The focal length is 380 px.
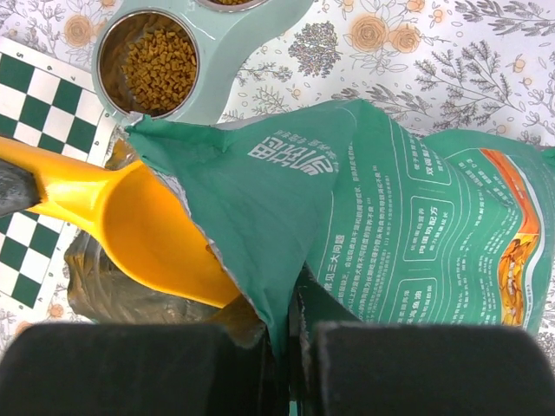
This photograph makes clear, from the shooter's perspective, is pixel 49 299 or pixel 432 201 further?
pixel 49 299

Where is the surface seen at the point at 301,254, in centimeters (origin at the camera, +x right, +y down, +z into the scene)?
(0.6, 1.2, 10.0)

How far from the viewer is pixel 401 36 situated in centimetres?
40.6

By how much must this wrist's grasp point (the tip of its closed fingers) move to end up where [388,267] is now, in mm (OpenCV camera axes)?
(41, 4, 0)

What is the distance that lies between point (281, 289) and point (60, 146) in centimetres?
49.1

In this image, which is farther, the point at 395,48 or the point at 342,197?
the point at 395,48

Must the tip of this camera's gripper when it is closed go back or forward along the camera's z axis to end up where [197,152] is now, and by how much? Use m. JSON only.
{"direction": "back", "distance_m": 0.024}

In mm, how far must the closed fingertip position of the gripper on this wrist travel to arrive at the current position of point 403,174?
62

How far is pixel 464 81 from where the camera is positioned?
395 mm

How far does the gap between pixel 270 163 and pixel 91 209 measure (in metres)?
0.065

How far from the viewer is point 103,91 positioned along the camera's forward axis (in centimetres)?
41.9

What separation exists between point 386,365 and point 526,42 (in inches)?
18.53

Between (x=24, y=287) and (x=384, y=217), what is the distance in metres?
0.532

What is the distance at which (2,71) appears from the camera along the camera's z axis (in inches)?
19.15

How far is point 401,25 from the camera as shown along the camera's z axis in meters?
0.406

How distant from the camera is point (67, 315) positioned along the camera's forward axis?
495 millimetres

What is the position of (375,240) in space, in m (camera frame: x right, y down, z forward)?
(0.039, 0.013, 0.146)

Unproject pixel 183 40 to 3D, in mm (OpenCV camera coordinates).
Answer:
(-104, -186, 420)

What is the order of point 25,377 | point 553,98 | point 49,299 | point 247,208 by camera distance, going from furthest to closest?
point 49,299
point 553,98
point 247,208
point 25,377

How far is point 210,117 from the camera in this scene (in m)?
0.436

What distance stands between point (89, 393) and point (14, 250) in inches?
23.04

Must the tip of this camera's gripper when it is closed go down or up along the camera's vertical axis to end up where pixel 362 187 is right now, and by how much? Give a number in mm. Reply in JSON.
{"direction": "up", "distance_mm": 28}

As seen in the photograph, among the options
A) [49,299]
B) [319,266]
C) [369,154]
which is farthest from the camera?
[49,299]

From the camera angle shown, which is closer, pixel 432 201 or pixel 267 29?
pixel 432 201

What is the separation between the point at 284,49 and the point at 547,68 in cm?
28.1

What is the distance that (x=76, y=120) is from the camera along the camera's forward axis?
482 millimetres

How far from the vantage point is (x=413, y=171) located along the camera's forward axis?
0.536 feet
